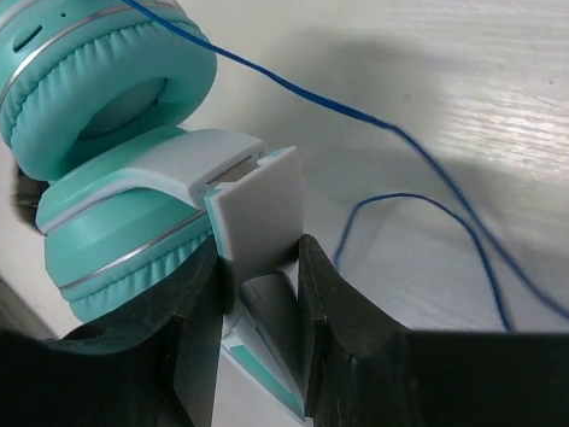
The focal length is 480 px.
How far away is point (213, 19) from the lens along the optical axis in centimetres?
28.7

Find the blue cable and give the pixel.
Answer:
(282, 82)

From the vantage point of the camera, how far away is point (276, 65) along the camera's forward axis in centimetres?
25.7

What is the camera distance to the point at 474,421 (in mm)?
31

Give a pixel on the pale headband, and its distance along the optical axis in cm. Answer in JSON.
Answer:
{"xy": [253, 210], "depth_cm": 12.0}

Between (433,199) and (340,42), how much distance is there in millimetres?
90

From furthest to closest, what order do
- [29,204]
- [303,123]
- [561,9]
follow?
[29,204]
[303,123]
[561,9]

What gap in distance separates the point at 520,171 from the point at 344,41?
0.338ft

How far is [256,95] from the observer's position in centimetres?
26.9

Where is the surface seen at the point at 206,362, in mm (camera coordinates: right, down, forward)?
(-17, 33, 106)

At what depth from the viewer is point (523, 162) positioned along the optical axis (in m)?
0.18

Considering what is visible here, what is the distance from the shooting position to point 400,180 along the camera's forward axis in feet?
0.71

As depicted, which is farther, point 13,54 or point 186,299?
point 13,54

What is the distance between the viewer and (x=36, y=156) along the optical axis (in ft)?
0.46

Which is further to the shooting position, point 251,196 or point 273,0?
point 273,0

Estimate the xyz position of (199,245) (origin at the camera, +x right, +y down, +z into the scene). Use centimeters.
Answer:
(-2.6, 0.9, 14.3)

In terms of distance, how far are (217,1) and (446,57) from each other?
15.4 cm

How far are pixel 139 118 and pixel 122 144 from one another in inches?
0.67

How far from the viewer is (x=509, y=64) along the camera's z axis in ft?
0.59
